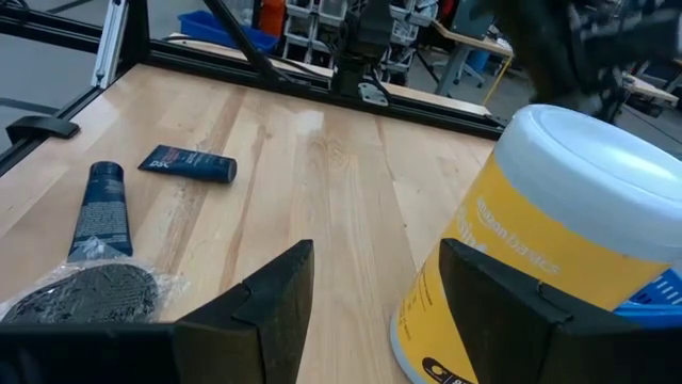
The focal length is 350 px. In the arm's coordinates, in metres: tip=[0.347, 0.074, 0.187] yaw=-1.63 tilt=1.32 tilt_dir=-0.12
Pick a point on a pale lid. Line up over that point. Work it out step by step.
Pale lid: at (597, 171)
Going straight down, the gripper lands: below the image
Gap right in the image: about 0.102 m
Gap up in the image: about 0.053 m
Image right, in the arm's axes = (cos(yaw), sin(yaw)) = (cos(-1.63), sin(-1.63)) = (-0.059, -0.998)
Image up, in the arm's axes = (-sin(yaw), cos(yaw)) = (0.998, -0.059)
Move = gap right * image right + gap up * image up = 0.102 * (-0.059, -0.998) + 0.053 * (0.998, -0.059) = (0.047, -0.105) m
Target = tip + move = (0.347, 0.074) + (0.047, -0.105) = (0.394, -0.031) m
Distance to move = sqrt(0.047^2 + (-0.105)^2) = 0.115 m
Already lined up (within 0.02 m)? 0.115 >= 0.02, so no
